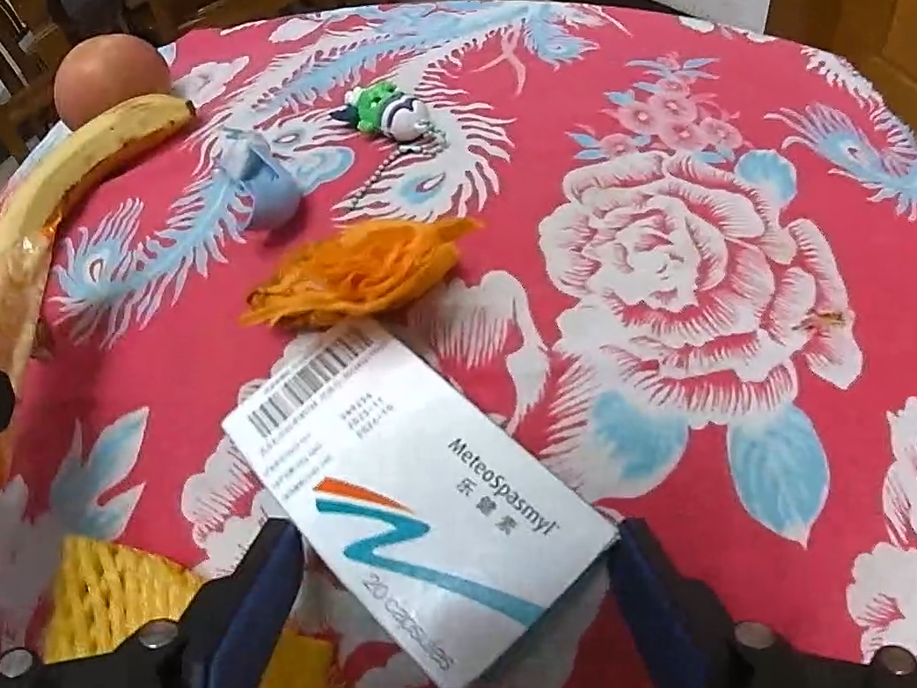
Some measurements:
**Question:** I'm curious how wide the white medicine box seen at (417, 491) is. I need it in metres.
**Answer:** 0.048

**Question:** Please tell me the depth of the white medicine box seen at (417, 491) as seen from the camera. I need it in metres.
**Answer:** 0.114

